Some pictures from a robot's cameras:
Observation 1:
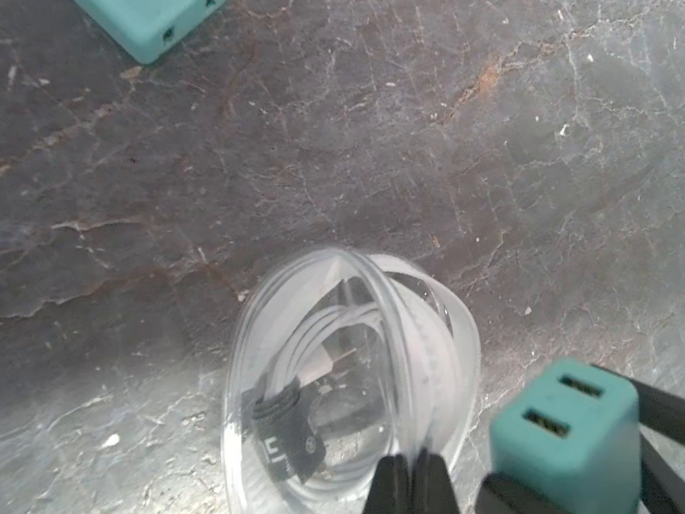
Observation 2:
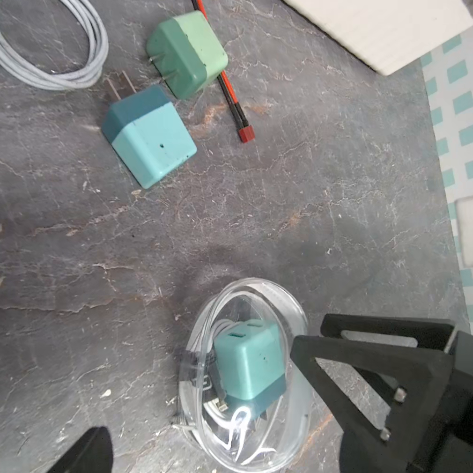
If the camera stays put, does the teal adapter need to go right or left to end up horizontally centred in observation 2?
right

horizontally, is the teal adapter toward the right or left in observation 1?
right

